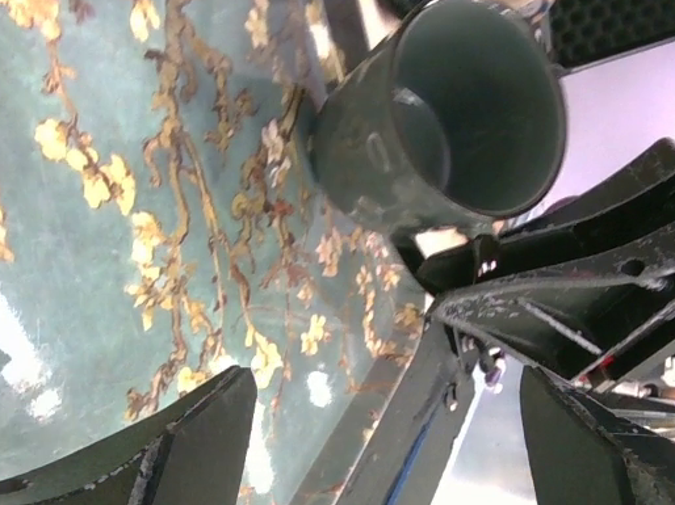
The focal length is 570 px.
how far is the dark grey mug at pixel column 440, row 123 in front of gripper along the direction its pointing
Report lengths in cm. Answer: 17.2 centimetres
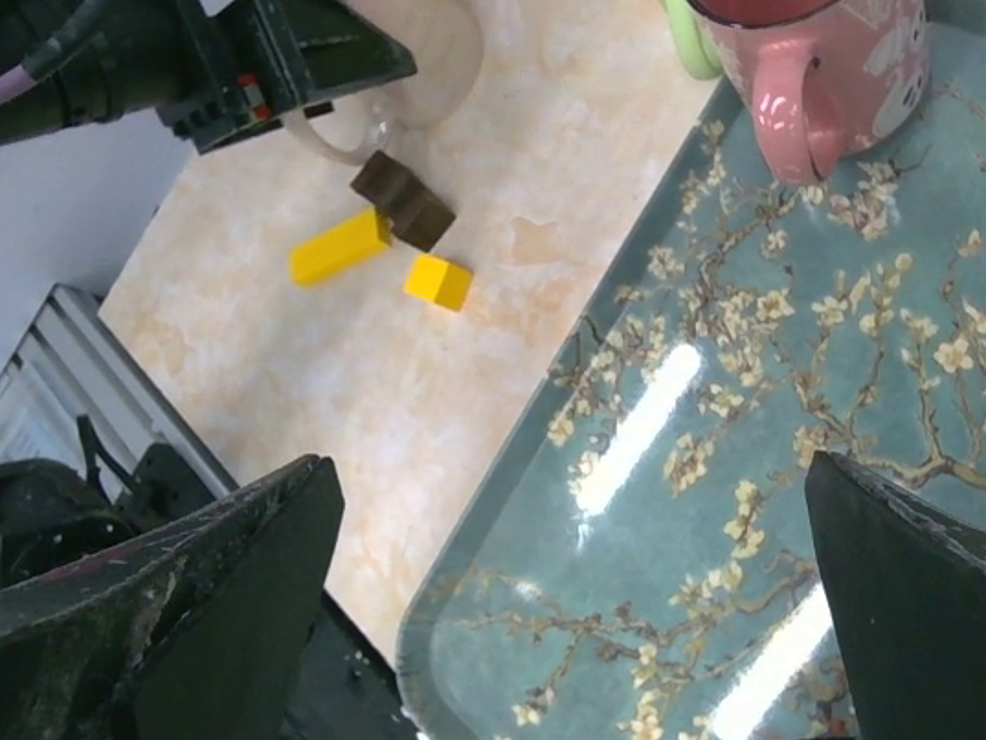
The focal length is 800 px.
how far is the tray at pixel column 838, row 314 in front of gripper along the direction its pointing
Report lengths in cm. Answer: 17.5 centimetres
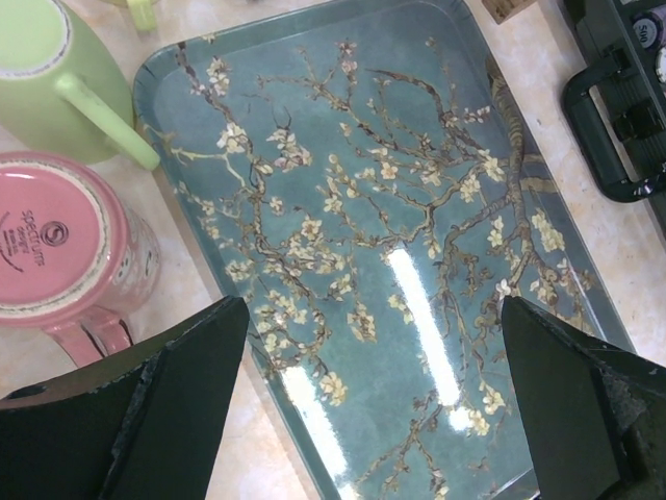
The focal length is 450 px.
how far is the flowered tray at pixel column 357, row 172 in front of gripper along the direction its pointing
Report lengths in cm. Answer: 21.2 centimetres
